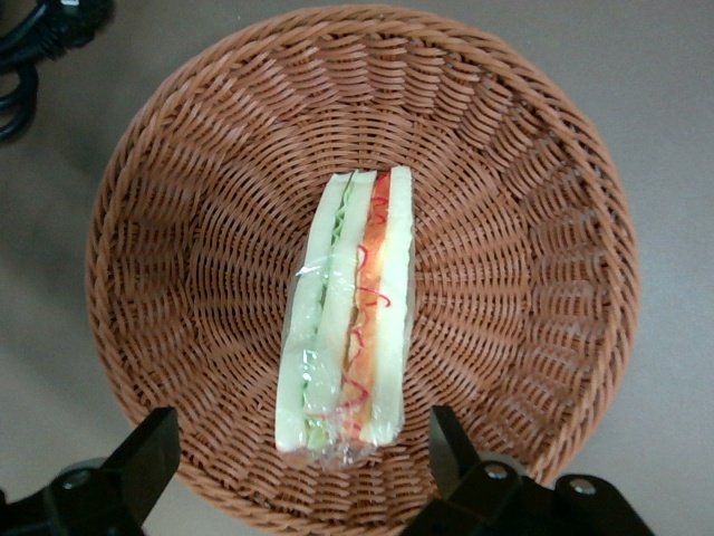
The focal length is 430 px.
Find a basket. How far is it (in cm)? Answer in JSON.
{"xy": [200, 257], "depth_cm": 27.4}
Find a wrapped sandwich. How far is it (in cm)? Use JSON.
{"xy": [351, 314], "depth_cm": 18.6}
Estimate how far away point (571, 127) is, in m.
0.209
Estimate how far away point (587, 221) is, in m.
0.217
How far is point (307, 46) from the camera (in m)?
0.218
